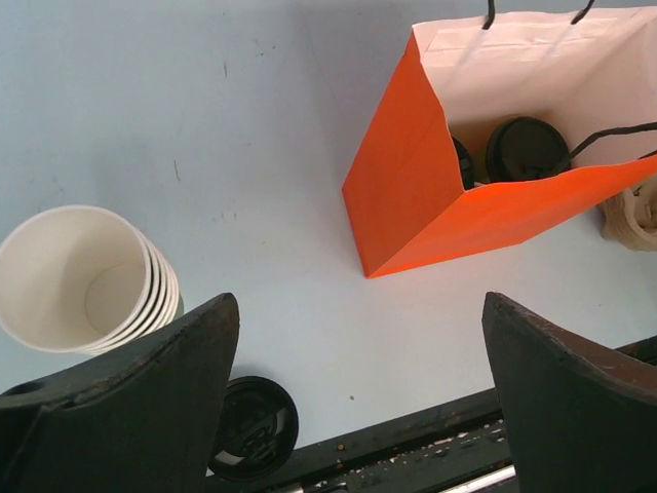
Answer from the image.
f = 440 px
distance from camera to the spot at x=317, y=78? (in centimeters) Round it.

55 cm

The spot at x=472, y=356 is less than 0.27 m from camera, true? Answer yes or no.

no

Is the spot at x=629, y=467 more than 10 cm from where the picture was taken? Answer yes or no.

no

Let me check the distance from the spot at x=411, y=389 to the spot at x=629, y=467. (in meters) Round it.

0.43 m

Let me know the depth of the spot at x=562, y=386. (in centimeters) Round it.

9 cm

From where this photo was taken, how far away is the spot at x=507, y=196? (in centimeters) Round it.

27 cm

